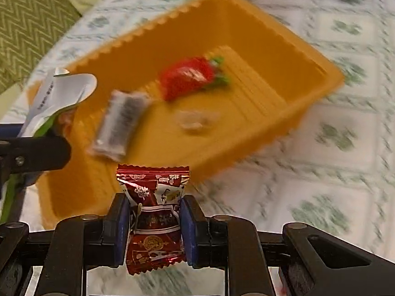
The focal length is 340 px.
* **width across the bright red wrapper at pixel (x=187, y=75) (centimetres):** 3.8
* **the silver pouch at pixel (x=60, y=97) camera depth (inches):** 7.9
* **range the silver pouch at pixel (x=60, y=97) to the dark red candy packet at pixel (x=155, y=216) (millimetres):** 102
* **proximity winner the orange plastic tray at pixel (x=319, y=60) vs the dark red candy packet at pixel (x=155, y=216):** dark red candy packet
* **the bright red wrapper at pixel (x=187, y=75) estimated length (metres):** 0.071
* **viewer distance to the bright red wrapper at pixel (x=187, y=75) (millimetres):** 364
